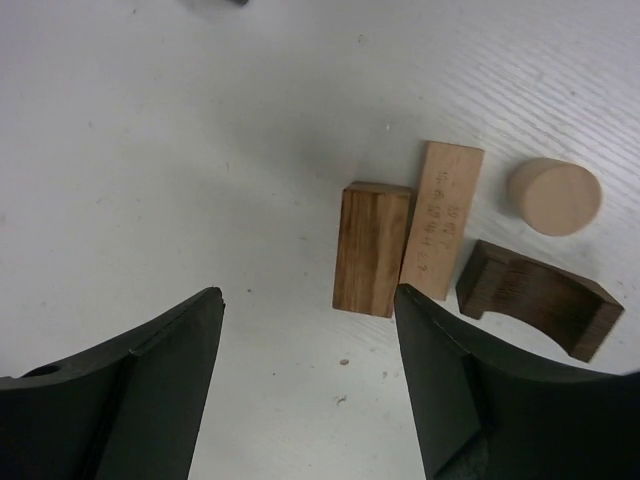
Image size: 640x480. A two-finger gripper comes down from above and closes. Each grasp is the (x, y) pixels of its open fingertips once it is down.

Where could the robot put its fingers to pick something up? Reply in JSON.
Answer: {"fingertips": [[498, 136], [585, 247]]}

